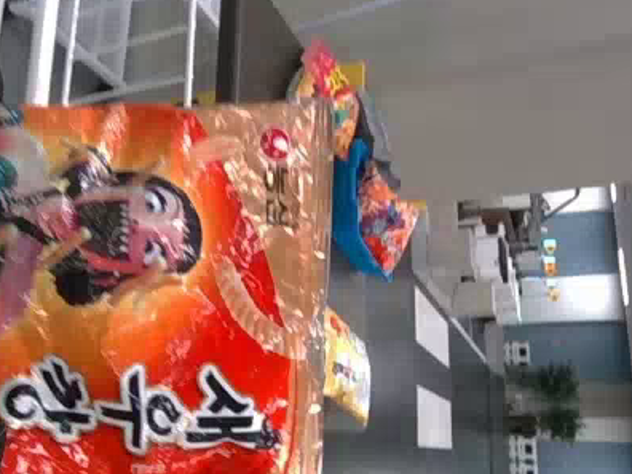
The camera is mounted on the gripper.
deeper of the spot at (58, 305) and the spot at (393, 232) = spot at (393, 232)
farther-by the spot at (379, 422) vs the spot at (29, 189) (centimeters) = 430
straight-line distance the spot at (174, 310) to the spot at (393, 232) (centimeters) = 119
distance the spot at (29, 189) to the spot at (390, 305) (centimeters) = 495
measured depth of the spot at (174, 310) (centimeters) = 22
